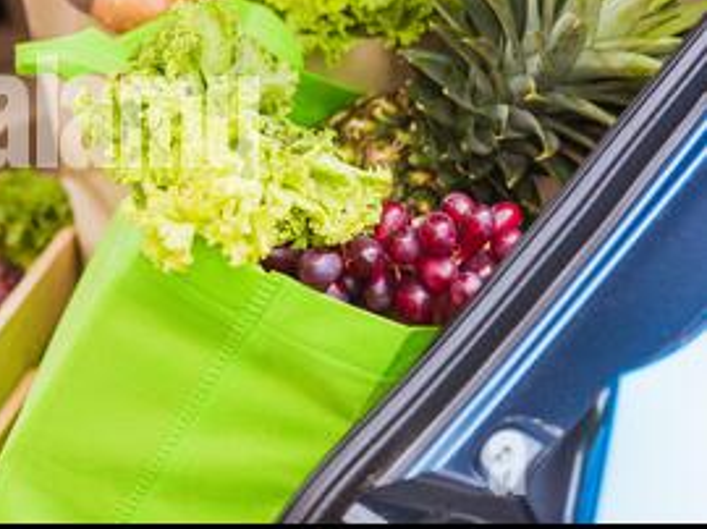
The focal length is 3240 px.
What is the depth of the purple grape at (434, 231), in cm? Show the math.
Endpoints: (437, 211), (437, 257)
Physical size ~ 3.1 cm
Size in pixels = 257 - 211 = 46 px
Distance from the camera = focal length * physical size / size in pixels = 3240 * 3.1 / 46 = 218.3 cm
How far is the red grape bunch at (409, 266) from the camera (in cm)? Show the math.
Endpoints: (263, 265), (523, 232)
Physical size ~ 17.7 cm
Size in pixels = sqrt((523 - 263)**2 + (265 - 232)**2) = 262 px
Distance from the camera = focal length * physical size / size in pixels = 3240 * 17.7 / 262 = 218.9 cm
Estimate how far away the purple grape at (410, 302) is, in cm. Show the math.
Endpoints: (412, 280), (412, 324)
Physical size ~ 2.9 cm
Size in pixels = 324 - 280 = 44 px
Distance from the camera = focal length * physical size / size in pixels = 3240 * 2.9 / 44 = 213.5 cm
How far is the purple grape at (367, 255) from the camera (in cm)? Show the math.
Endpoints: (364, 236), (364, 279)
Physical size ~ 2.9 cm
Size in pixels = 279 - 236 = 43 px
Distance from the camera = focal length * physical size / size in pixels = 3240 * 2.9 / 43 = 218.5 cm
